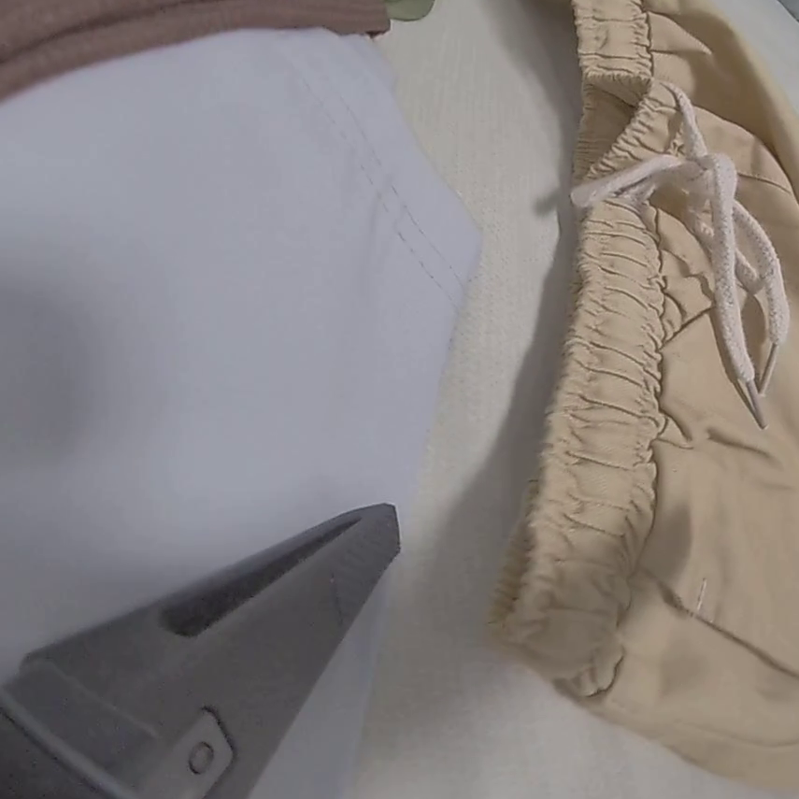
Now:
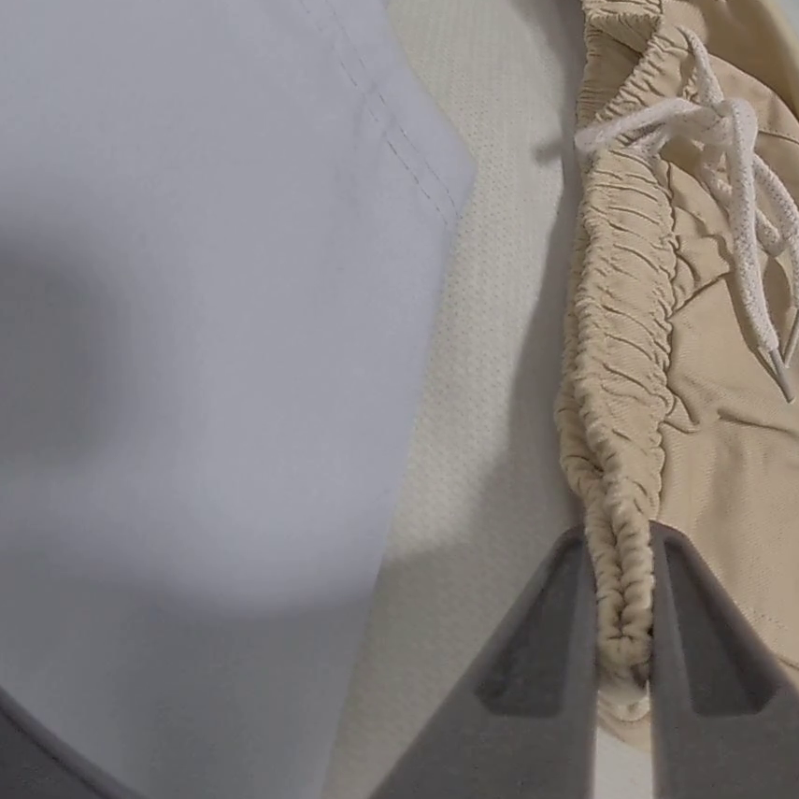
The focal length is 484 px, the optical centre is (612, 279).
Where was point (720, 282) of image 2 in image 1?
[704, 317]
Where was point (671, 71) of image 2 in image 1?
[660, 128]
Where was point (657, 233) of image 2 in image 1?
[645, 274]
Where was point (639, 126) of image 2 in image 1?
[630, 182]
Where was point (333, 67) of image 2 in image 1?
[362, 164]
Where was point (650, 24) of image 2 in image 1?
[642, 85]
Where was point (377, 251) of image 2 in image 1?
[405, 322]
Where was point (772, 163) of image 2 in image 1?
[752, 206]
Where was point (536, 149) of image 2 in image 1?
[535, 204]
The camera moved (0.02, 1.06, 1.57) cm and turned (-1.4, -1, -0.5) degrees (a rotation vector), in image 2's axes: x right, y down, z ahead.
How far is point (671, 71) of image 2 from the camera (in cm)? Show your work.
In image 1: (660, 128)
Lens distortion: too large to triangulate
Depth by eye ≈ 14.2 cm
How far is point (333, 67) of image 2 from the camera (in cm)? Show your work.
In image 1: (362, 164)
Lens distortion: too large to triangulate
Depth by eye ≈ 7.0 cm
